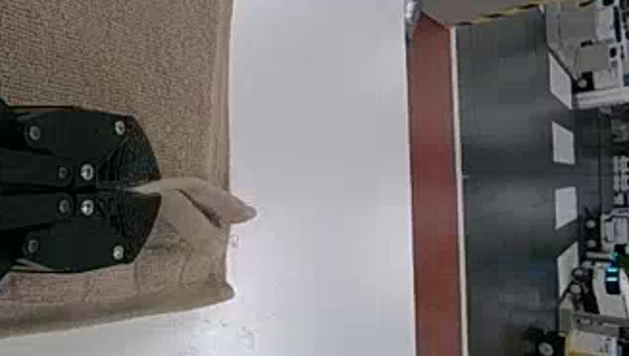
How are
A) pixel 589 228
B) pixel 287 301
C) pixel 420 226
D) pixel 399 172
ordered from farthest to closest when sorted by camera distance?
1. pixel 589 228
2. pixel 420 226
3. pixel 399 172
4. pixel 287 301

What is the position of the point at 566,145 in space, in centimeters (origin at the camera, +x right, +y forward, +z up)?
(393.0, 662.8, 50.9)

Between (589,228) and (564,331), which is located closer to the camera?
(564,331)

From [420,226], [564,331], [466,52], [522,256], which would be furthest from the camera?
[564,331]

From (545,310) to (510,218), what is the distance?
1.785 metres

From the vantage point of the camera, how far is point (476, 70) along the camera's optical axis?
3.422 m

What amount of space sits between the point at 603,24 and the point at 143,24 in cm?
816.0

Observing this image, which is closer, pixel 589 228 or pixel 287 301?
pixel 287 301

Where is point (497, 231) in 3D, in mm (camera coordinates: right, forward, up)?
(1598, 3694, -473)

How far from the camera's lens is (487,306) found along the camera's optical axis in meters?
3.432

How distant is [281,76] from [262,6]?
0.054 m

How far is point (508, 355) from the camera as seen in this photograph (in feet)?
12.525

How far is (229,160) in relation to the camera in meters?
0.287

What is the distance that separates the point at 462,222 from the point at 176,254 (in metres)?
3.069

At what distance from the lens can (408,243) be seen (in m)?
0.485

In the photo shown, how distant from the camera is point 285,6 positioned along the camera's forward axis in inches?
13.48

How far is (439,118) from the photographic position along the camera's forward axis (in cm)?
282.6

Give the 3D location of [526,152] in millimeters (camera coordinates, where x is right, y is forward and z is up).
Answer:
(2289, 4593, 270)

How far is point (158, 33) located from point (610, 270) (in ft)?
24.442

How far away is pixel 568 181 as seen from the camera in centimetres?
659.8

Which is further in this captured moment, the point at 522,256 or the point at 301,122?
the point at 522,256

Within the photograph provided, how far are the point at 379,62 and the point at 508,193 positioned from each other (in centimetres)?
398.9

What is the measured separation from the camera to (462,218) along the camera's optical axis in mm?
3072
